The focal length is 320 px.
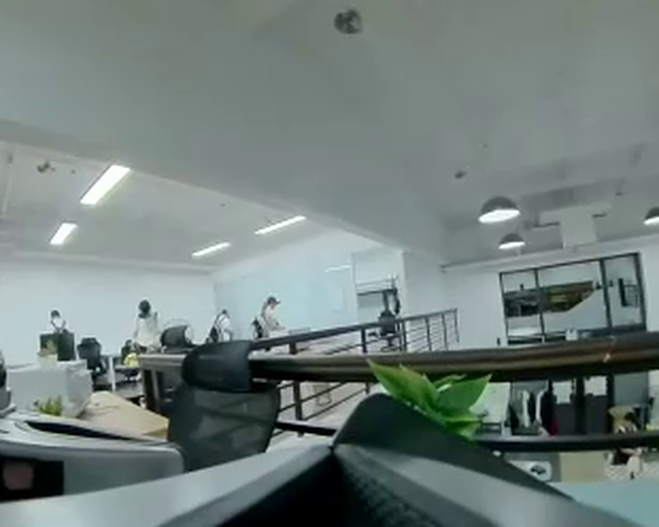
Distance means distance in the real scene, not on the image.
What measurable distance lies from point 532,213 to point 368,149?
3895mm

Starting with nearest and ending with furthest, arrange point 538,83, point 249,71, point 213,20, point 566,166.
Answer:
point 213,20, point 249,71, point 538,83, point 566,166

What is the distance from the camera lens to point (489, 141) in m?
4.023

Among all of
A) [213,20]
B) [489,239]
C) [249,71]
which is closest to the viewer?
[213,20]

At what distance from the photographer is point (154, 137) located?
6.003 ft

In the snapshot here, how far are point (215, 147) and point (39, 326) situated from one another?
5.272 meters

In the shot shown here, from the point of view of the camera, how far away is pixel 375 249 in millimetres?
5791

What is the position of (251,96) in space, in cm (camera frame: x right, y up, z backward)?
(-63.7, 137.9, -246.9)

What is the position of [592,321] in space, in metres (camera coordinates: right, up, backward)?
(5.476, -1.136, -5.458)

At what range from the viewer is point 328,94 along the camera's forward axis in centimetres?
325.2

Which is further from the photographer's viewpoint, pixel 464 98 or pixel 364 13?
pixel 464 98

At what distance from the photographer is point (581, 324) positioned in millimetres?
5548

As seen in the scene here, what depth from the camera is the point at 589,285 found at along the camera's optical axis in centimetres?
559.8

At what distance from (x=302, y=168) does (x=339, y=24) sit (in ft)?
4.658

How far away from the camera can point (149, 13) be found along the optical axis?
5.599 ft

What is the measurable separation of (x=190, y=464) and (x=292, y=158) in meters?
2.574

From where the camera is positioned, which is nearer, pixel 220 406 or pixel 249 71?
pixel 220 406

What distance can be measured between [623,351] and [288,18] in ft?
9.848

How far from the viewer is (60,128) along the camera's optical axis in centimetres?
136.1

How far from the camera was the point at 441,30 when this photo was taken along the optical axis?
2.443 metres

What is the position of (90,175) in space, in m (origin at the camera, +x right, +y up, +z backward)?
(-3.243, 1.246, -3.747)

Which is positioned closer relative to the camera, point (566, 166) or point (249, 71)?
point (249, 71)

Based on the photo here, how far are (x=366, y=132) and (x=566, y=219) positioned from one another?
4.366m
